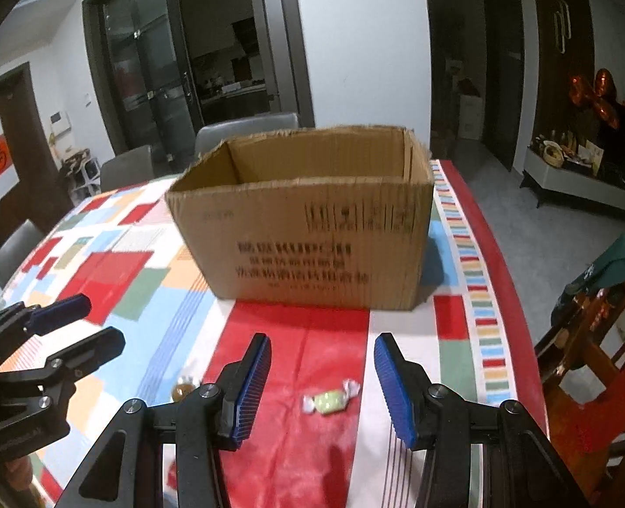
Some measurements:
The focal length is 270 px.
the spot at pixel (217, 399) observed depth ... 2.9 inches
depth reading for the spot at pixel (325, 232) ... 8.4 inches
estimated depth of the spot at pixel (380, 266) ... 9.0 inches
